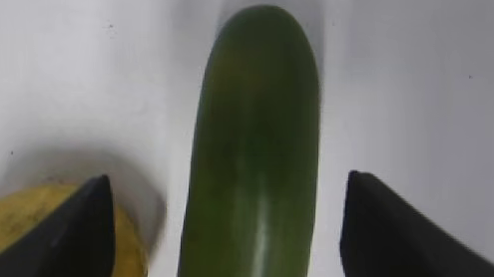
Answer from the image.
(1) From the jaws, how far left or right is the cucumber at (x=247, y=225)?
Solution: Right 0.7 cm.
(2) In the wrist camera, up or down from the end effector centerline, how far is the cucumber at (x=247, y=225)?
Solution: Down 2.2 cm.
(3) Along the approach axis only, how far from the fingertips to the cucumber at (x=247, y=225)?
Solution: Approximately 2.0 cm.
